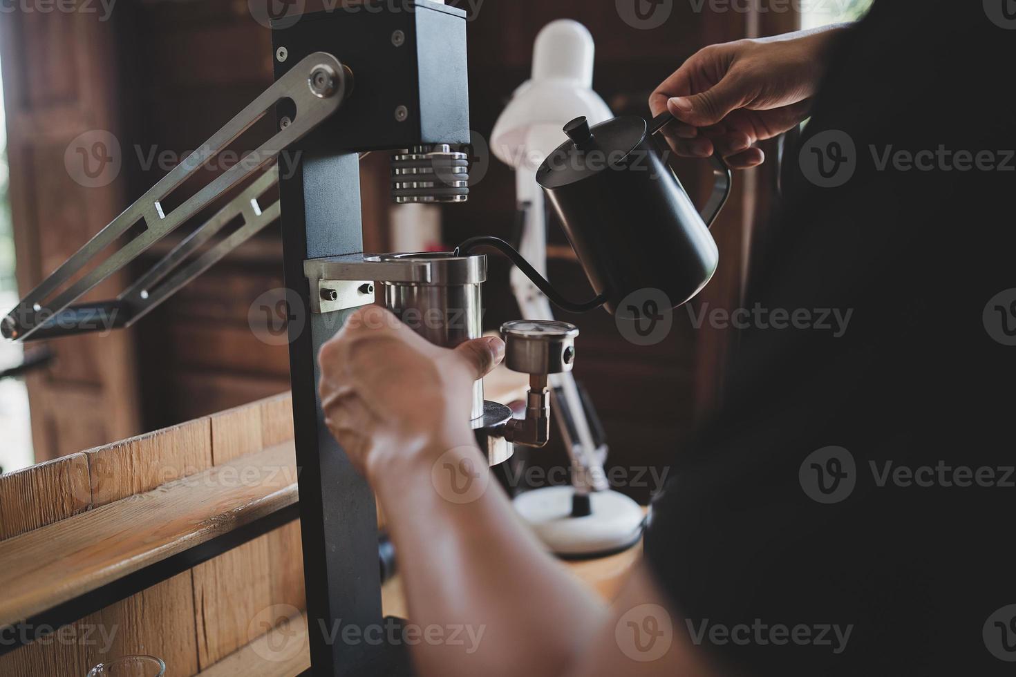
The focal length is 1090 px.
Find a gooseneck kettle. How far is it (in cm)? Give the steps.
Pixel: (624, 214)
Edge pixels: (542, 164), (715, 271)
Size in pixels = √((715 − 542)² + (271 − 164)²) = 203 px
Actual size ≈ 12.3 cm
Depth = focal length × actual size ÷ size in pixels = 1090 × 12.3 ÷ 203 = 66.0 cm
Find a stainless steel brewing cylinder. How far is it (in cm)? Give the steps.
Pixel: (442, 304)
Edge pixels: (419, 255), (482, 415)
Size in pixels = √((482 − 419)² + (415 − 255)²) = 172 px
Actual size ≈ 10.1 cm
Depth = focal length × actual size ÷ size in pixels = 1090 × 10.1 ÷ 172 = 64.0 cm
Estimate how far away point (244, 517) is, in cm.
70.7
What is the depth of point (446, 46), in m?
0.655
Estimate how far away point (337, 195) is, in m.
0.697
